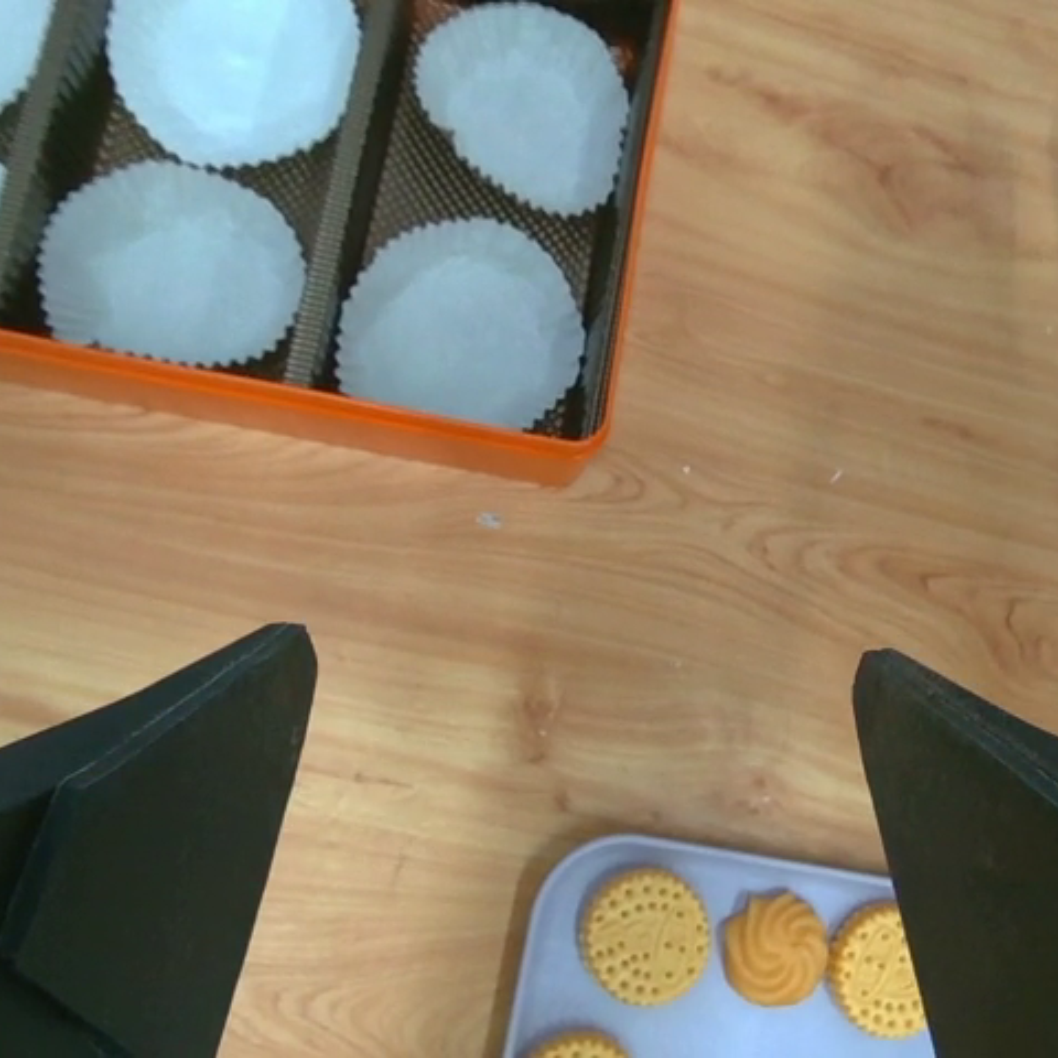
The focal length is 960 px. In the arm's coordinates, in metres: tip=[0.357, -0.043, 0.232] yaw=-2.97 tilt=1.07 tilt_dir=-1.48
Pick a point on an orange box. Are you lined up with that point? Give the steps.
Orange box: pixel (252, 397)
Where the gripper would land if lowered vertically: (492, 694)
Gap right in the image ≈ -0.087 m
Gap up in the image ≈ 0.094 m
Image right, in the arm's axes = (cos(yaw), sin(yaw)) = (cos(-2.97), sin(-2.97)) = (-0.985, -0.171)
Image up, in the arm's axes = (-sin(yaw), cos(yaw)) = (0.171, -0.985)
Move = gap right · image right + gap up · image up = -0.087 · (-0.985, -0.171) + 0.094 · (0.171, -0.985) = (0.102, -0.078) m
Goal = tip + move = (0.357, -0.043) + (0.102, -0.078) = (0.459, -0.121) m
Length of the move = √(0.102² + (-0.078)²) = 0.128 m
Lined up (within 0.02 m)? 0.128 ≥ 0.02, so no
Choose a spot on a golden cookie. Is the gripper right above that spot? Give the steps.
Golden cookie: pixel (646, 920)
Where the gripper would land if lowered vertically: (492, 694)
Gap right in the image ≈ 0.059 m
Gap up in the image ≈ -0.080 m
Image right, in the arm's axes = (cos(yaw), sin(yaw)) = (cos(-2.97), sin(-2.97)) = (-0.985, -0.171)
Image up, in the arm's axes = (-sin(yaw), cos(yaw)) = (0.171, -0.985)
Move = gap right · image right + gap up · image up = 0.059 · (-0.985, -0.171) + (-0.080) · (0.171, -0.985) = (-0.072, 0.069) m
Goal = tip + move = (0.357, -0.043) + (-0.072, 0.069) = (0.285, 0.026) m
Length of the move = √((-0.072)² + 0.069²) = 0.100 m
Lined up (within 0.02 m)? 0.100 ≥ 0.02, so no
